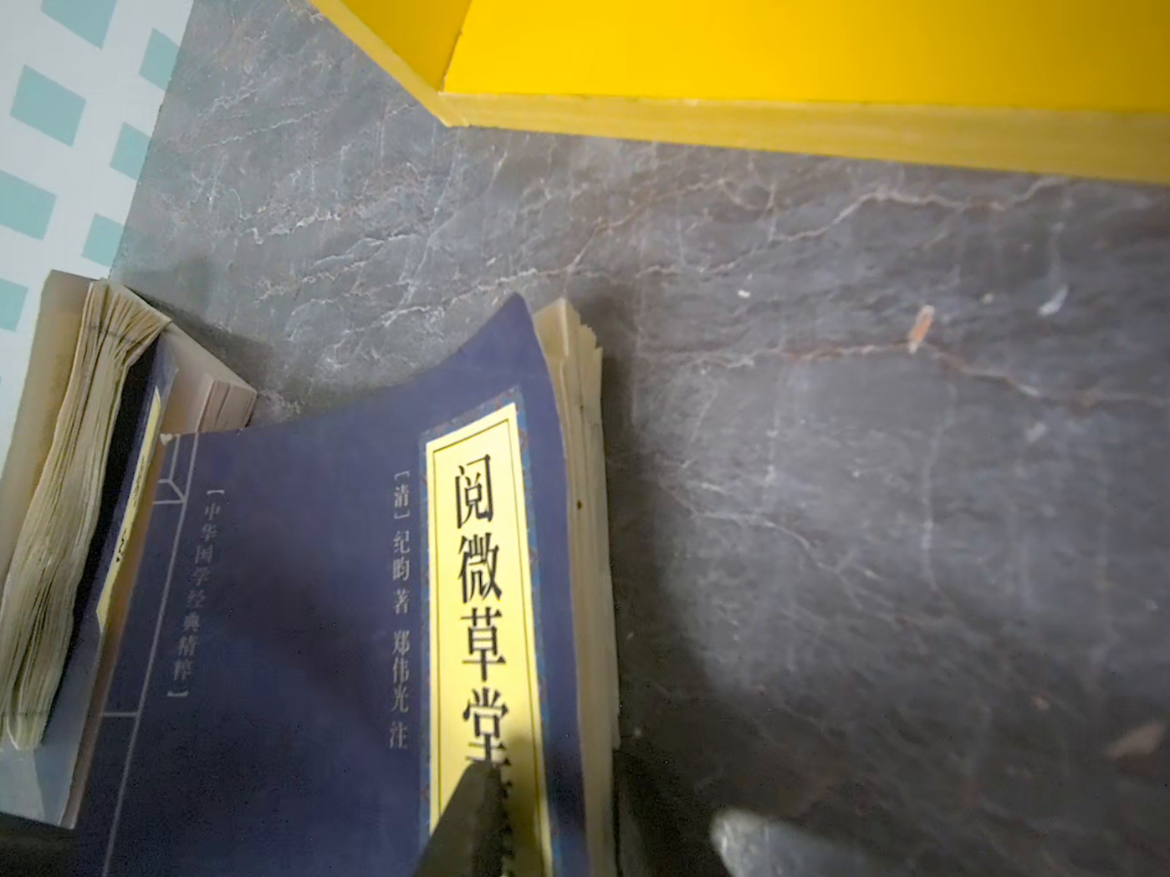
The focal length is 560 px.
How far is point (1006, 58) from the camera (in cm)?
7.2
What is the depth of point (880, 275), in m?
0.087
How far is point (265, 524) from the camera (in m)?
0.154
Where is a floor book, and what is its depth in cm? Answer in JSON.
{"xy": [369, 624], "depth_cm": 12.5}
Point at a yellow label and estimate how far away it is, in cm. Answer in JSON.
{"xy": [124, 531], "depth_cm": 22.1}
